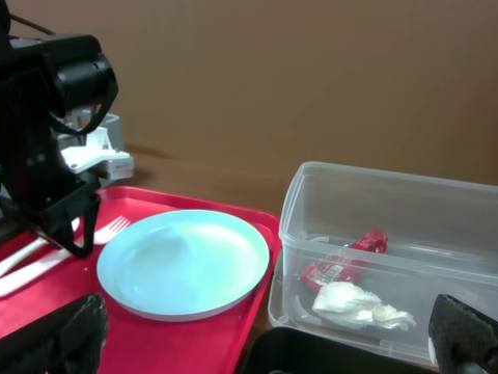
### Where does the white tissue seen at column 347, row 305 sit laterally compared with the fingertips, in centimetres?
6.8 centimetres right

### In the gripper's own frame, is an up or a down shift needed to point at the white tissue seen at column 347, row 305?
down

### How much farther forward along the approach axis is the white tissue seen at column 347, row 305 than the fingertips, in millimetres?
153 millimetres

